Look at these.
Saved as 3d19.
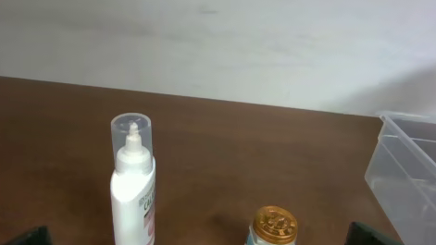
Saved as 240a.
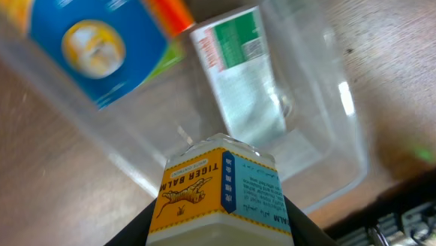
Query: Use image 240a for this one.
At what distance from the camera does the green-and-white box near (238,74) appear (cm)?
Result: Roughly 20 centimetres.
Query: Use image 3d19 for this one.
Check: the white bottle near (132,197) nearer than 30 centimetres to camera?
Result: Yes.
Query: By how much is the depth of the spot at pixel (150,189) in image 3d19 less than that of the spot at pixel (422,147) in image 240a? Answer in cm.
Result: 8 centimetres.
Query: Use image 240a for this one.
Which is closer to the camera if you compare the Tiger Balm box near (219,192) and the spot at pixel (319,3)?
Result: The Tiger Balm box near (219,192).
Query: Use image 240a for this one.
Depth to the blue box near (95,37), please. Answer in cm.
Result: Roughly 12 centimetres.
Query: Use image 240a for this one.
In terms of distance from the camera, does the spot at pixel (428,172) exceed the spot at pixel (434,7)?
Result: Yes.
